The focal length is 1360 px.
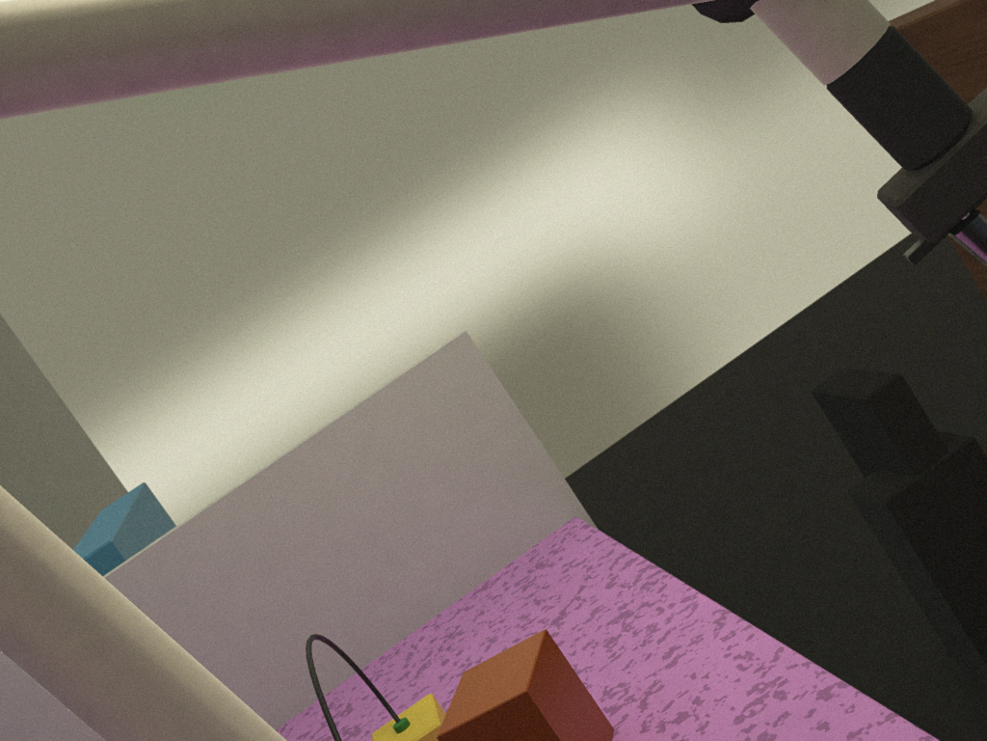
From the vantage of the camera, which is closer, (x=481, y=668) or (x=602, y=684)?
(x=481, y=668)

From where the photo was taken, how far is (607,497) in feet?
15.351

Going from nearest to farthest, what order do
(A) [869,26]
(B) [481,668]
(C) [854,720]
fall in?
(A) [869,26] < (C) [854,720] < (B) [481,668]

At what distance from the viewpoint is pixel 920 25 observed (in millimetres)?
1943

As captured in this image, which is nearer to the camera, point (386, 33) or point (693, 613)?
point (386, 33)

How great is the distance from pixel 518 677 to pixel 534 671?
0.011m

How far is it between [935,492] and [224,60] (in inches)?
75.02

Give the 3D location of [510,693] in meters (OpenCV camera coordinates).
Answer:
(0.010, 0.187, 0.786)

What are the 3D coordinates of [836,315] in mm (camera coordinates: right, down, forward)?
(1274, -206, 5038)

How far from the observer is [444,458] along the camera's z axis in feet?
4.323

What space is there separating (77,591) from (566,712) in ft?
1.341

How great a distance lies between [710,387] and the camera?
16.995 feet

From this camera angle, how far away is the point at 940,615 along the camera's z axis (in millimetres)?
2289

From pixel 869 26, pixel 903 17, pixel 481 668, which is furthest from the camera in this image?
pixel 903 17

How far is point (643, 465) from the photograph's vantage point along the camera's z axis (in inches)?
187.78

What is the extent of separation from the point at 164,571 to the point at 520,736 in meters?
0.589

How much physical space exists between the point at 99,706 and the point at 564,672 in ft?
1.366

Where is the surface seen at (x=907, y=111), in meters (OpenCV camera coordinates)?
(0.194, -0.121, 0.635)

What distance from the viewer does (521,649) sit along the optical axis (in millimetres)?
839

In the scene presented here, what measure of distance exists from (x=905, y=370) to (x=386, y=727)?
3.284 metres

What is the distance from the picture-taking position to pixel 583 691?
849 millimetres

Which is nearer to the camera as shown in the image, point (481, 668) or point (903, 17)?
point (481, 668)

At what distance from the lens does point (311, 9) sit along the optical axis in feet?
1.724
